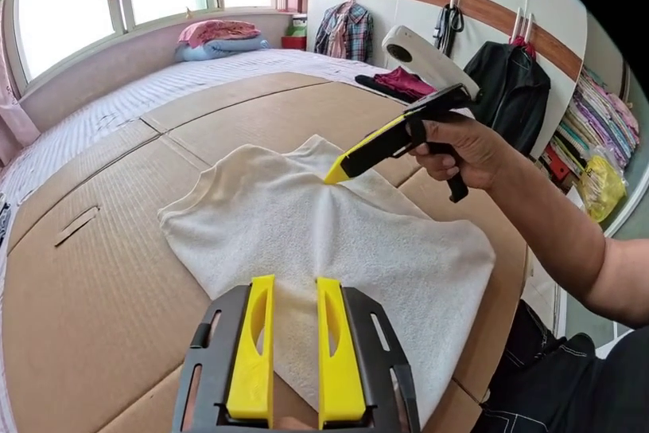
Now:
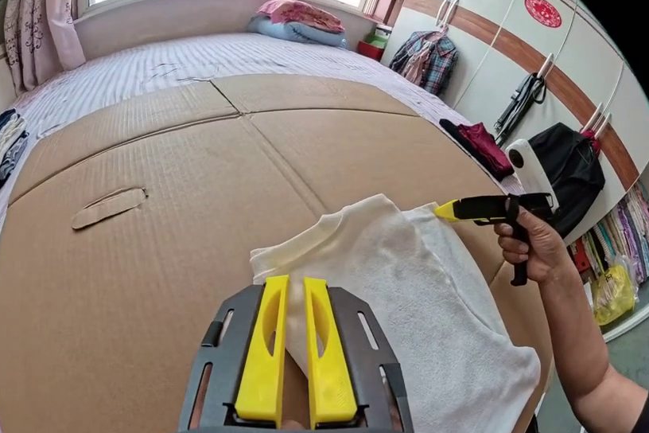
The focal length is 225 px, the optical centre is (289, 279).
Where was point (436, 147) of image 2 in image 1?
[345, 100]
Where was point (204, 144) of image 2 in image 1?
[135, 164]
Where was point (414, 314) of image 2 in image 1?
[293, 215]
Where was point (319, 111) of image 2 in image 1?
[226, 109]
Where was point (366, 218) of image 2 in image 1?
[238, 162]
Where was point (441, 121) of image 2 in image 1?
[357, 78]
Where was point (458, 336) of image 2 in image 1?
[352, 223]
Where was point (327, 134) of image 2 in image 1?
[230, 123]
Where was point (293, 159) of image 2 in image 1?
[199, 150]
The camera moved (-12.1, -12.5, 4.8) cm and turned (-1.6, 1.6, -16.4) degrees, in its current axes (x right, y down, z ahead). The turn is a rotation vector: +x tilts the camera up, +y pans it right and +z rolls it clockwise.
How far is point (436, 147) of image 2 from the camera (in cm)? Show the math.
Same point in image 1: (345, 100)
Lens distortion: too large to triangulate
Depth by eye ≈ 52.7 cm
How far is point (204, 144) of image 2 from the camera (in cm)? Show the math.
Same point in image 1: (135, 164)
Lens distortion: too large to triangulate
Depth by eye ≈ 32.8 cm
